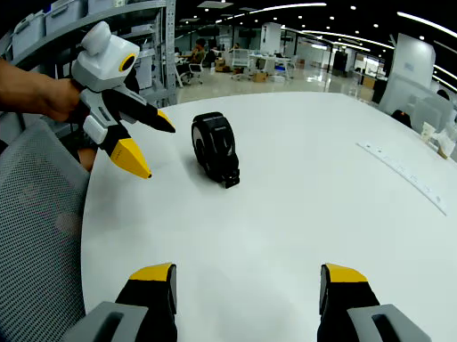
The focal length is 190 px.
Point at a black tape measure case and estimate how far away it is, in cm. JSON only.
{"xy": [212, 133], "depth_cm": 24.3}
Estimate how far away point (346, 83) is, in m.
4.44
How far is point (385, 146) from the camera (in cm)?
43.2
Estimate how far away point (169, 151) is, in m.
0.33
